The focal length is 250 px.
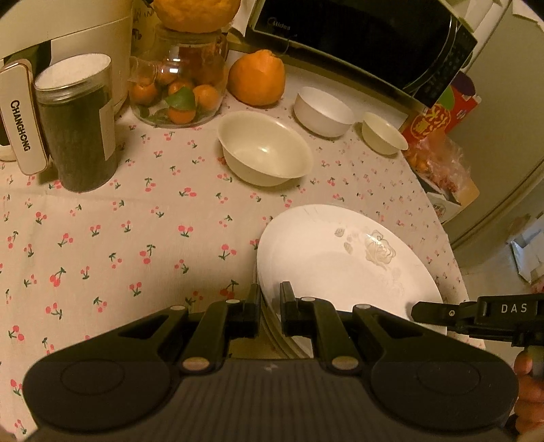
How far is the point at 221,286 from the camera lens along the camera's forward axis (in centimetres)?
19.6

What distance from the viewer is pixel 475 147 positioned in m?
0.61

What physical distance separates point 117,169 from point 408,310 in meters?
0.32

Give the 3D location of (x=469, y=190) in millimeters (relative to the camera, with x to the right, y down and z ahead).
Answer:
(685, -136, 661)

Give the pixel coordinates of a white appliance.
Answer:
(68, 30)

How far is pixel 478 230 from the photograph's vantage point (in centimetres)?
64.3

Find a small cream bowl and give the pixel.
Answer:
(384, 133)

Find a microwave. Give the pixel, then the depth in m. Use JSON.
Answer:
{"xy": [357, 37], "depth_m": 0.314}

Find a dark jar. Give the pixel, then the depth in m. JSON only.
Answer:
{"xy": [77, 125], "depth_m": 0.140}

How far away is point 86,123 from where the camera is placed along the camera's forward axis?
0.479ft

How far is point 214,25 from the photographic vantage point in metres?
0.19

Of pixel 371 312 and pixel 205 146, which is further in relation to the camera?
pixel 205 146

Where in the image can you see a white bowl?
(323, 111)

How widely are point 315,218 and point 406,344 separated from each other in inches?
6.57

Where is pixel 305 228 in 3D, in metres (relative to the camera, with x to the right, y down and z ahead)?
(0.030, -0.001, 0.217)

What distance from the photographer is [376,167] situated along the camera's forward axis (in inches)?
15.97

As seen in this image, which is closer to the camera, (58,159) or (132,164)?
(58,159)

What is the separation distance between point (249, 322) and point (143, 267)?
12.5 centimetres

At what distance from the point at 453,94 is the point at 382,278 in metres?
0.57

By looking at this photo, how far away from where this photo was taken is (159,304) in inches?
6.71

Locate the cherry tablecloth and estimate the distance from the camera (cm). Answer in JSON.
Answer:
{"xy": [129, 238], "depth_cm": 18.9}

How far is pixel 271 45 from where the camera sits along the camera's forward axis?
0.37 metres
